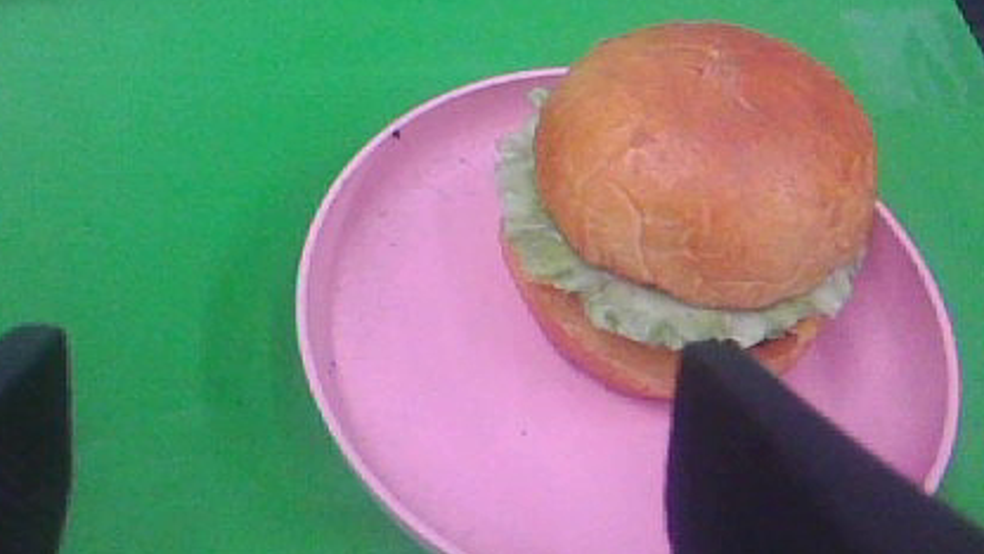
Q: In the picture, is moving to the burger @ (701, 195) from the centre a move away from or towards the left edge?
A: away from
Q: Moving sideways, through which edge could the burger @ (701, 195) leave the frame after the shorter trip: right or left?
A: right
